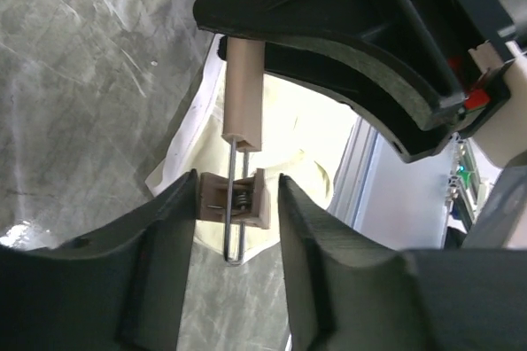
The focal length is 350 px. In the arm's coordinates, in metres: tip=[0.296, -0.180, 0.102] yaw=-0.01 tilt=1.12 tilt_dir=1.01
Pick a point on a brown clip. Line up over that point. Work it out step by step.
Brown clip: pixel (250, 200)
Going straight down, the gripper lands at: (228, 180)
Offset right in the picture: about 0.007 m
Offset up in the picture: about -0.009 m
Picture right, in the arm's axes = (cos(yaw), sin(yaw)) = (cos(-0.01), sin(-0.01)) = (1.000, -0.010)
Picture up, in the arm's axes = (-sin(yaw), cos(yaw)) = (0.010, 1.000)
Move = offset right * picture right + offset up * picture up = 0.007 * (1.000, -0.010) + (-0.009) * (0.010, 1.000) = (0.007, -0.009) m
Target = tip + move = (0.296, -0.180) + (0.007, -0.009) = (0.303, -0.189) m
Length of the move = sqrt(0.007^2 + (-0.009)^2) = 0.011 m
Already lined up (within 0.02 m)? 0.011 < 0.02, so yes
